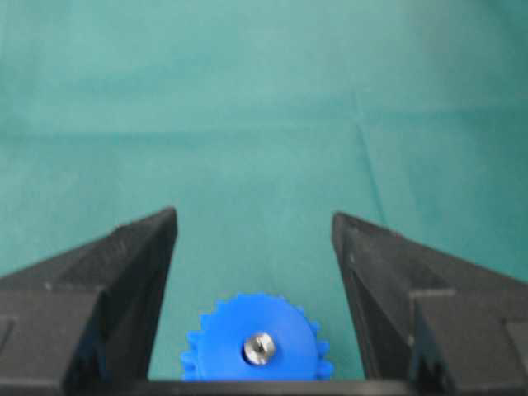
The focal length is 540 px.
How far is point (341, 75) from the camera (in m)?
0.370
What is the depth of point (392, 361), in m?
0.118
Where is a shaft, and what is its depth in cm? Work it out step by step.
Pixel: (259, 347)
Edges: (247, 360), (271, 337)
Size in pixels = √((271 - 247)² + (360 - 337)²) = 33 px
Real size ≈ 1.3 cm
Depth = focal length · real size / size in pixels = 540 · 1.3 / 33 = 21.3 cm
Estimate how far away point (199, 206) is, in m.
0.305
